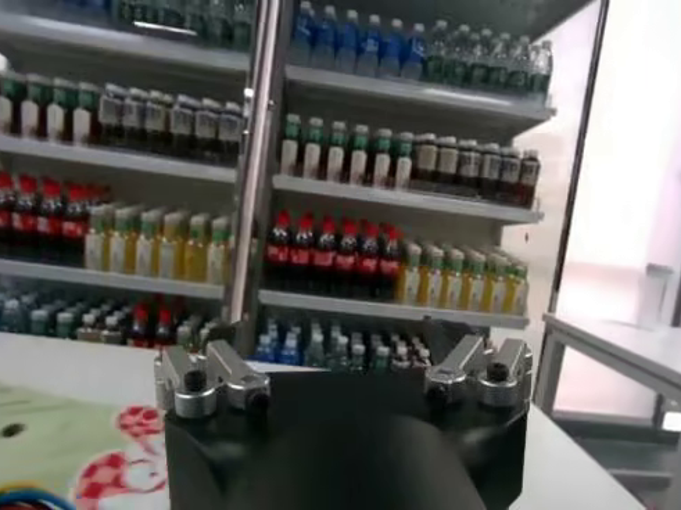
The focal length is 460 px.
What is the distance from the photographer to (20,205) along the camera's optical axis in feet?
4.353

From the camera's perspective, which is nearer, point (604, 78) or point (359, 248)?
point (359, 248)

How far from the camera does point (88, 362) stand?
1.757 feet

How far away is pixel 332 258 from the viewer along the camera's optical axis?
142.3 cm

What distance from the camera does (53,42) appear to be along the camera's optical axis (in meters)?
1.334

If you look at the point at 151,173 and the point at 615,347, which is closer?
the point at 615,347

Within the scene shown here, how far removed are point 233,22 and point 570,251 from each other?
5.479ft

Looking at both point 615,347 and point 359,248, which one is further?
point 359,248

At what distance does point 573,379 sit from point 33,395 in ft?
7.262

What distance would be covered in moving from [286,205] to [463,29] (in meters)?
0.826

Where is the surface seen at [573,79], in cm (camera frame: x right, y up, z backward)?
(71.5, 53.8, -137.4)

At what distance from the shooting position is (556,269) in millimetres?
1347

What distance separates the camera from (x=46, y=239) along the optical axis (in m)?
1.345

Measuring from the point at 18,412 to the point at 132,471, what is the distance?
0.151 m

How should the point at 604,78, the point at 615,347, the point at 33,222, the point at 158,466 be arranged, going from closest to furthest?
the point at 158,466 → the point at 615,347 → the point at 33,222 → the point at 604,78

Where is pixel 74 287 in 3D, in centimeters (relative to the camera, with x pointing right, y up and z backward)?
(-92.8, -11.3, -158.6)

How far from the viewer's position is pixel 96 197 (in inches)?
56.77

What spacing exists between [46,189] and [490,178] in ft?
4.463

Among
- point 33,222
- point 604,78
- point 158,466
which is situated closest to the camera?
point 158,466

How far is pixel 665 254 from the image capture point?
205.3cm

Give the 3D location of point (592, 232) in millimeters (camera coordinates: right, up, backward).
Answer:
(1144, 104, -2030)

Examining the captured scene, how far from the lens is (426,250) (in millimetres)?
1476

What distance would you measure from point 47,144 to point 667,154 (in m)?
2.422
